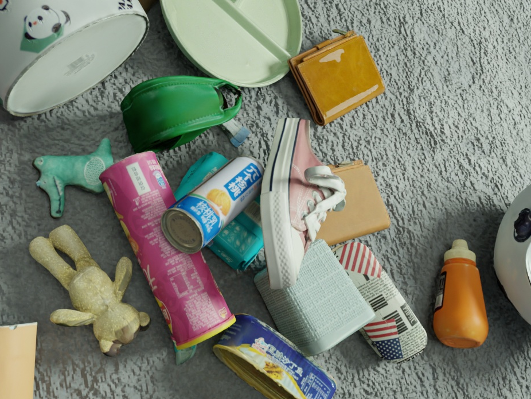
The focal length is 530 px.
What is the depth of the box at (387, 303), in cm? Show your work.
Endpoints: (336, 246), (411, 357)
True span ≈ 16.7 cm
Apparent span = sqrt((411 - 336)^2 + (357 - 246)^2) = 134 px
Depth = focal length * true span / apparent span = 530 * 16.7 / 134 = 66.1 cm
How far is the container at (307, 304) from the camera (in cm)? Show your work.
Endpoints: (264, 268), (321, 353)
True span ≈ 12.1 cm
Apparent span = sqrt((321 - 264)^2 + (353 - 268)^2) = 102 px
Depth = focal length * true span / apparent span = 530 * 12.1 / 102 = 62.9 cm
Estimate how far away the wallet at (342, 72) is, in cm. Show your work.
Endpoints: (301, 93), (374, 60)
True span ≈ 11.4 cm
Apparent span = sqrt((374 - 301)^2 + (93 - 60)^2) = 80 px
Depth = focal length * true span / apparent span = 530 * 11.4 / 80 = 75.5 cm
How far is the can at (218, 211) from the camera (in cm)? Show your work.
Endpoints: (169, 242), (262, 165)
True span ≈ 13.1 cm
Apparent span = sqrt((262 - 169)^2 + (242 - 165)^2) = 121 px
Depth = focal length * true span / apparent span = 530 * 13.1 / 121 = 57.4 cm
